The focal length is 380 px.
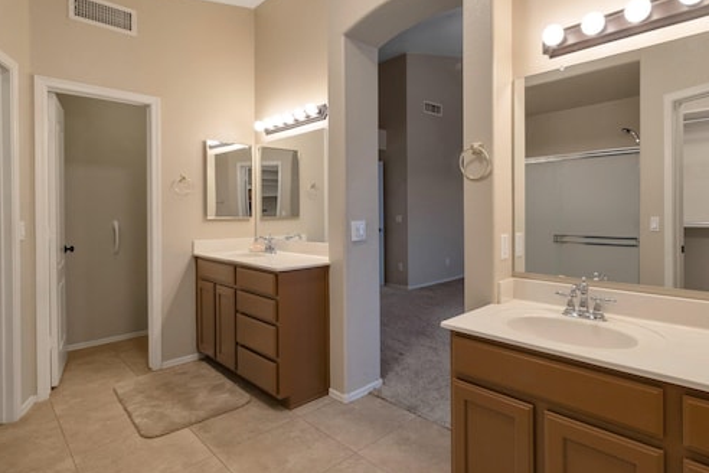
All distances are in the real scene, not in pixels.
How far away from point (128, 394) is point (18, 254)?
3.68ft

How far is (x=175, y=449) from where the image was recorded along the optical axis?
215cm

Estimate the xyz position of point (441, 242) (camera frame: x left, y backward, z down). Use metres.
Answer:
(-1.46, -6.23, 0.10)

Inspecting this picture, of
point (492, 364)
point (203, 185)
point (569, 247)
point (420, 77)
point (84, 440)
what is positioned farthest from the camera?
point (420, 77)

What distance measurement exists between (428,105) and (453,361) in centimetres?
530

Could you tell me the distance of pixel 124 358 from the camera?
11.5 feet

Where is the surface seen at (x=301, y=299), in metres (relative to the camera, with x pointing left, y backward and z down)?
(0.32, -2.50, 0.39)

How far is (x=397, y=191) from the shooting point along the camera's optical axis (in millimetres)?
5958

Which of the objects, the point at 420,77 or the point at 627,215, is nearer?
the point at 627,215

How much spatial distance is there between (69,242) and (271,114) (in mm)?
2168

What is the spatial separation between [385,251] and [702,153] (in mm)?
4962

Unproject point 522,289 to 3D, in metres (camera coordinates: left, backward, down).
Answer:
(-0.78, -1.73, 0.24)

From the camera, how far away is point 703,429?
0.91 metres

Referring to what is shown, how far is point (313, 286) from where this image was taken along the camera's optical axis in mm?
2559

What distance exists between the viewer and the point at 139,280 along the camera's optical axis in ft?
13.3

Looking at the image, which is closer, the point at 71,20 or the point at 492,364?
the point at 492,364

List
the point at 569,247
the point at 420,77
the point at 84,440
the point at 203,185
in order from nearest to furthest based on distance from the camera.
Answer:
the point at 569,247
the point at 84,440
the point at 203,185
the point at 420,77

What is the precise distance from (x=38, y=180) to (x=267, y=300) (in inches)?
66.8

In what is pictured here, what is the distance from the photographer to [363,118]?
2.51 m

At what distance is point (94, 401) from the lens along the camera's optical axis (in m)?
2.73

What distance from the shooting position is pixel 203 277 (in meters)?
3.22

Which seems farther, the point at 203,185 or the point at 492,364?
the point at 203,185

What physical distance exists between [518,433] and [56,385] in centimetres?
315
